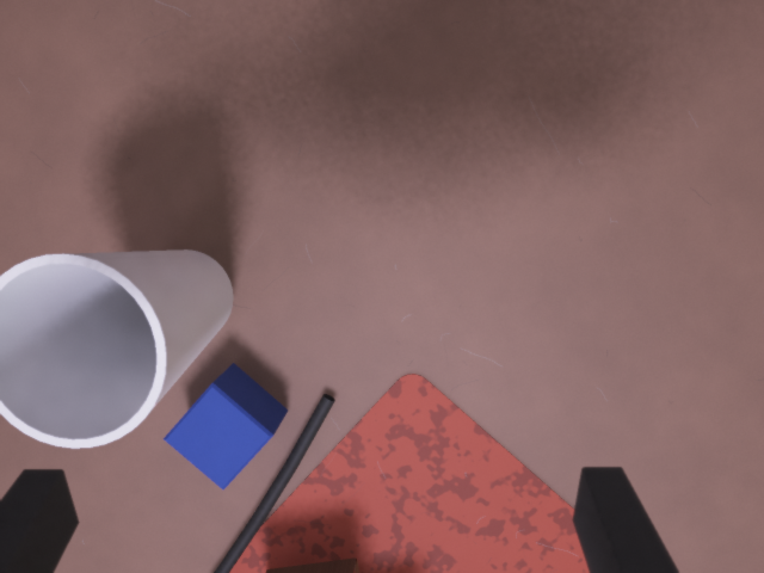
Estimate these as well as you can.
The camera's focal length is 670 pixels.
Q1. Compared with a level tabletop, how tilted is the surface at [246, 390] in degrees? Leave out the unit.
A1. 90

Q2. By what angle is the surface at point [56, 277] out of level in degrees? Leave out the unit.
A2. 85

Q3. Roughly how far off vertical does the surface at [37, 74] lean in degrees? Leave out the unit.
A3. 90

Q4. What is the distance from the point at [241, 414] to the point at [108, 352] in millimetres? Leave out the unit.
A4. 63

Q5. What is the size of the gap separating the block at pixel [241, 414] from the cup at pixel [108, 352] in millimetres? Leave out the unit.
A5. 14

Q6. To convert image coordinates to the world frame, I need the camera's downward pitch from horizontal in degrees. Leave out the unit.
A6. 81

